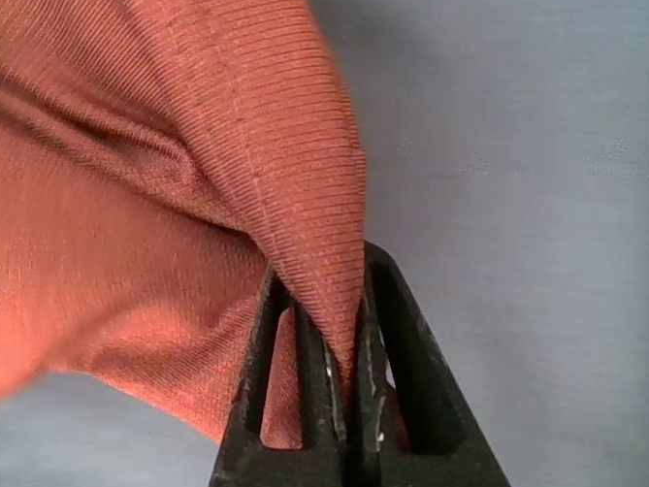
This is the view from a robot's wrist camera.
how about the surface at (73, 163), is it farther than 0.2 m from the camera No.
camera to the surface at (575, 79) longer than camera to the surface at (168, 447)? No.
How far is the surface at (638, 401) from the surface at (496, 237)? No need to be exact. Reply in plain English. 0.05 m
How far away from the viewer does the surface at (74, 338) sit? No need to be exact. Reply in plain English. Roughly 0.13 m.
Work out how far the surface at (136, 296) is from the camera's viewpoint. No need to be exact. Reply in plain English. The depth is 0.13 m.
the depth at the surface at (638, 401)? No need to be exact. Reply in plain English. Its depth is about 0.14 m.
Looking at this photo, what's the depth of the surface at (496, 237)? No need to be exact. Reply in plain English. That's 0.14 m.
